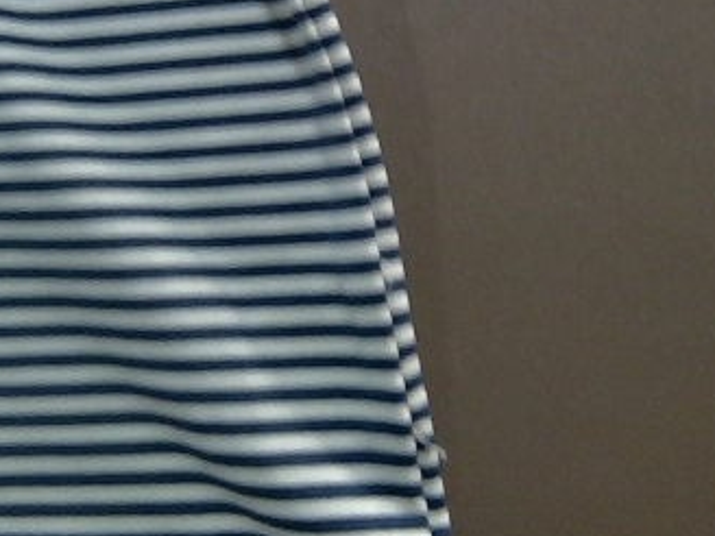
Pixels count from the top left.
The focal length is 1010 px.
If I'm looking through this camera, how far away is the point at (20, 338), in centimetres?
Roughly 20.5cm from the viewpoint.
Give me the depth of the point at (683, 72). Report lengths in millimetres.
Estimated at 201mm.
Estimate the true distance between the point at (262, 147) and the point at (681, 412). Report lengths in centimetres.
Around 9.6cm, point to point.
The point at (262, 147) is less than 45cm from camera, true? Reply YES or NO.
YES
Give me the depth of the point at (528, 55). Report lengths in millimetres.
202mm.
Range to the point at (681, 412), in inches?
8.0in, roughly.
